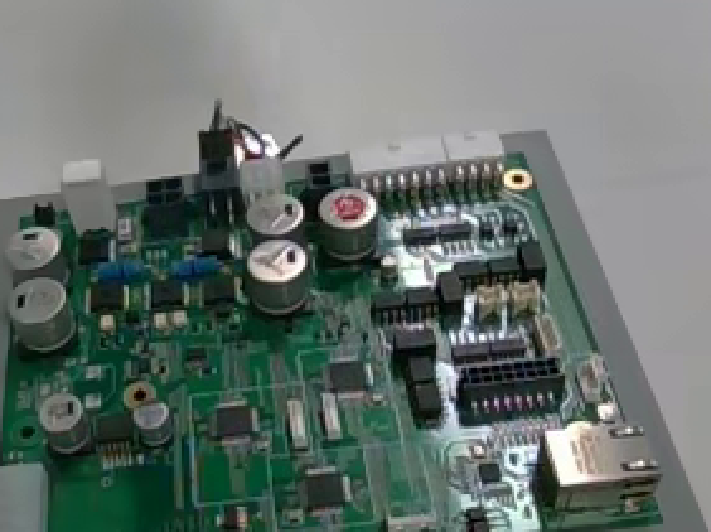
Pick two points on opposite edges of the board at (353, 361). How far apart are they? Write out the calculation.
Real size ~ 17.0 cm
Opposite edges: (4, 399), (591, 336)
Size in pixels = sqrt((591 - 4)**2 + (399 - 336)**2) = 590 px
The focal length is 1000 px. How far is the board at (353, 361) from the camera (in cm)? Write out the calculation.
Depth = focal length * real size / size in pixels = 1000 * 17.0 / 590 = 28.8 cm
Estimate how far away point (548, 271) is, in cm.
29.8
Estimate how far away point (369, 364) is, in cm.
28.4
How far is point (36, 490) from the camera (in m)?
0.263
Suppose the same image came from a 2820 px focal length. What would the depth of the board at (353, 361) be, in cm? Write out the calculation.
Depth = focal length * real size / size in pixels = 2820 * 17.0 / 590 = 81.3 cm
